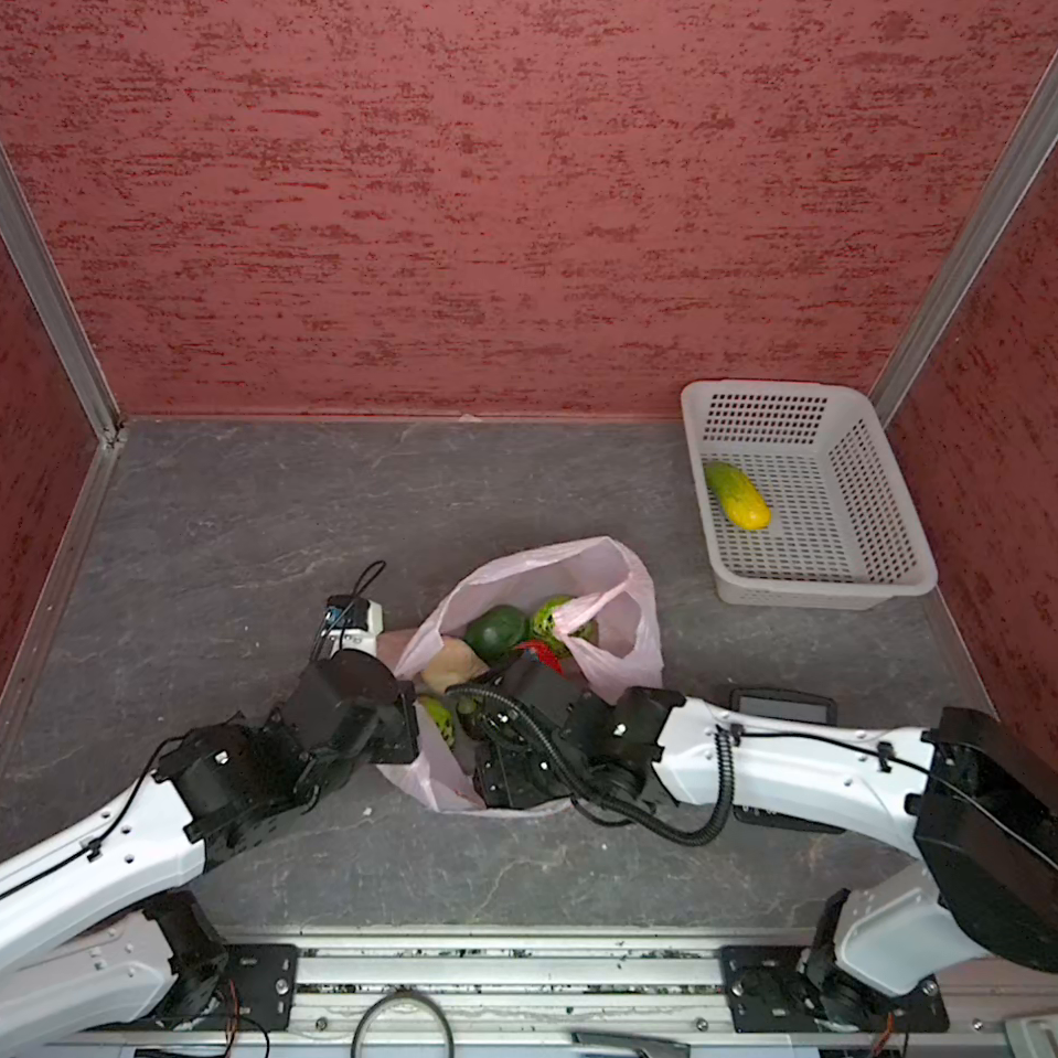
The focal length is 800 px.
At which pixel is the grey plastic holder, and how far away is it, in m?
(1053, 1048), 0.695 m
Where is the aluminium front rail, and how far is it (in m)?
(440, 1016), 0.731 m
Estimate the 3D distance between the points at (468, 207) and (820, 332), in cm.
54.9
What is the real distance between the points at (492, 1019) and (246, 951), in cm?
24.2
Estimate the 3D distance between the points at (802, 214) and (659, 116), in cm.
24.3
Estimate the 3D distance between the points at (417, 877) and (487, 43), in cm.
87.2
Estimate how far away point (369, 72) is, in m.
0.864
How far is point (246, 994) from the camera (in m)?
0.745
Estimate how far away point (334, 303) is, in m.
1.104
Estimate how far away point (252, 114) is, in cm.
89.8
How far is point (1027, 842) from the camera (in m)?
0.441
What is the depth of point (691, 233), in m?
1.015
